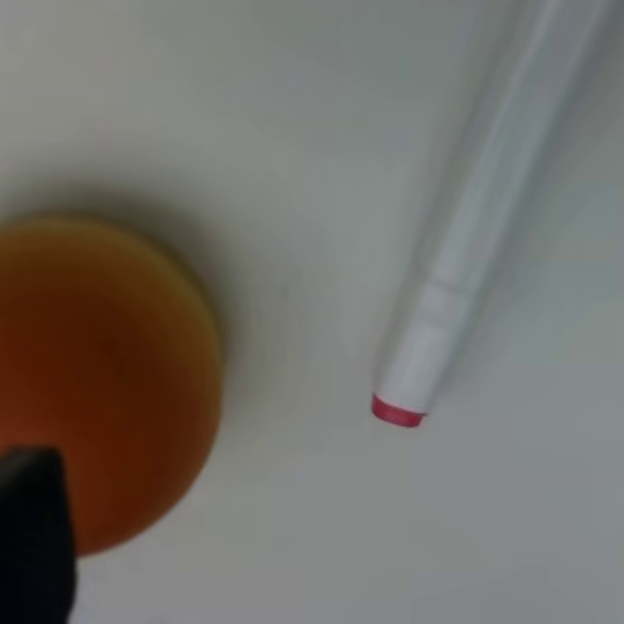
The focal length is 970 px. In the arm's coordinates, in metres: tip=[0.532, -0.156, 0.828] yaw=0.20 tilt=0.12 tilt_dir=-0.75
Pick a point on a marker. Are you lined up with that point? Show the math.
Marker: at (517, 156)
Where the gripper would land: (392, 154)
Gap right in the picture ~ 0.025 m
Gap up in the picture ~ 0.003 m
Picture right, in the arm's axes = (cos(yaw), sin(yaw)) = (cos(0.20), sin(0.20)) = (0.980, 0.199)
Picture up, in the arm's axes = (-sin(yaw), cos(yaw)) = (-0.199, 0.980)
Move = gap right * picture right + gap up * picture up = 0.025 * (0.980, 0.199) + 0.003 * (-0.199, 0.980) = (0.024, 0.008) m
New position = tip + move = (0.532, -0.156) + (0.024, 0.008) = (0.556, -0.148) m
Length of the move = sqrt(0.024**2 + 0.008**2) = 0.025 m
Lined up (within 0.02 m)? 0.025 >= 0.02, so no
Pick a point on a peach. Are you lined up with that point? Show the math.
Peach: at (47, 373)
Where the gripper would land: (392, 154)
Gap right in the picture ~ -0.065 m
Gap up in the picture ~ -0.017 m
Picture right, in the arm's axes = (cos(yaw), sin(yaw)) = (cos(0.20), sin(0.20)) = (0.980, 0.199)
Picture up, in the arm's axes = (-sin(yaw), cos(yaw)) = (-0.199, 0.980)
Move = gap right * picture right + gap up * picture up = -0.065 * (0.980, 0.199) + (-0.017) * (-0.199, 0.980) = (-0.060, -0.030) m
New position = tip + move = (0.532, -0.156) + (-0.060, -0.030) = (0.472, -0.186) m
Length of the move = sqrt((-0.060)**2 + (-0.030)**2) = 0.067 m
Lined up (within 0.02 m)? 0.067 >= 0.02, so no
